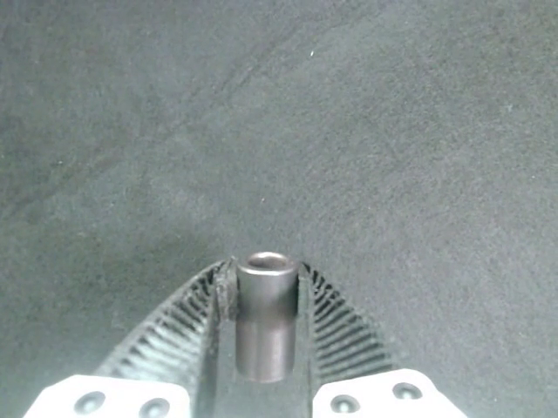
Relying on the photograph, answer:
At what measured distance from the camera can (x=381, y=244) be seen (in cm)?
18.5

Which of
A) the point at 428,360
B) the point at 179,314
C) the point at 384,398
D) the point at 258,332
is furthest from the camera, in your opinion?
the point at 428,360

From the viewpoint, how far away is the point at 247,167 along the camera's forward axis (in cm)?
19.0

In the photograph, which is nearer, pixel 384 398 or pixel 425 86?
pixel 384 398

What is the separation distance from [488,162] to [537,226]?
0.036 meters

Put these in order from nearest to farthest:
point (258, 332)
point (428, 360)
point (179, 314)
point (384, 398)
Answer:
point (384, 398)
point (179, 314)
point (258, 332)
point (428, 360)

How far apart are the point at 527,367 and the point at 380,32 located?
0.553 feet

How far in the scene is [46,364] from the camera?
18.9 centimetres

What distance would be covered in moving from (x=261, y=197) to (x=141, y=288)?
7.2 cm

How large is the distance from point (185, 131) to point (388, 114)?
3.84 inches

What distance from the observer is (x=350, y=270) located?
0.606 feet

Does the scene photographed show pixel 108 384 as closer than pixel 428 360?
Yes

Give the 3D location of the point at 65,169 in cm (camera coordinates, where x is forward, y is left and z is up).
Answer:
(19.4, 10.2, 1.6)

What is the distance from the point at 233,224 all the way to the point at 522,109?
0.146 metres

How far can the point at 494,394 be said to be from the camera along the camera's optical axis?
178 millimetres

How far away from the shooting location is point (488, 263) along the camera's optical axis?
181 millimetres

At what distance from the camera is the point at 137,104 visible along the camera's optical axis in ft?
0.638

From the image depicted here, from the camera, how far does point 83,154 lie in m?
0.194

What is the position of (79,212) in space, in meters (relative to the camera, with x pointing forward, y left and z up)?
(0.193, 0.094, -0.005)

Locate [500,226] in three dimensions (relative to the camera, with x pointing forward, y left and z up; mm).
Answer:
(182, -103, -11)

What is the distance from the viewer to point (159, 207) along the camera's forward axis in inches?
7.52

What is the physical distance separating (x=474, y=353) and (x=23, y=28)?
0.268 m

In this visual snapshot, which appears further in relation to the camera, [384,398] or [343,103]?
[343,103]
